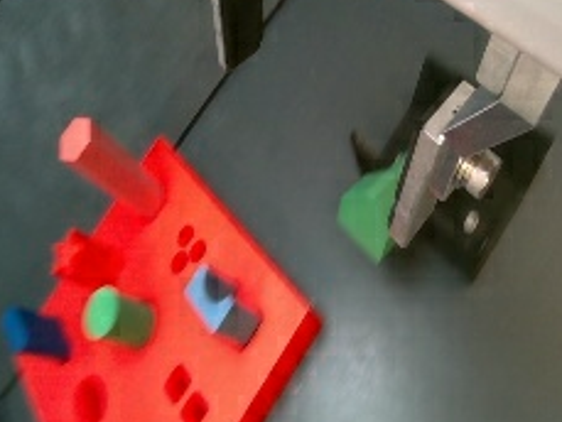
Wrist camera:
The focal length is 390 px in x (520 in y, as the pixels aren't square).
Query: Hit the red board seen at <187, 406> sideways toward the nearest side edge of the frame. Which way is that, left or right?
(A) right (B) left
Result: (B) left
Query: Rotating the image by a full turn, which half holds the red board seen at <187, 406>, left or right?
(A) left (B) right
Result: (A) left
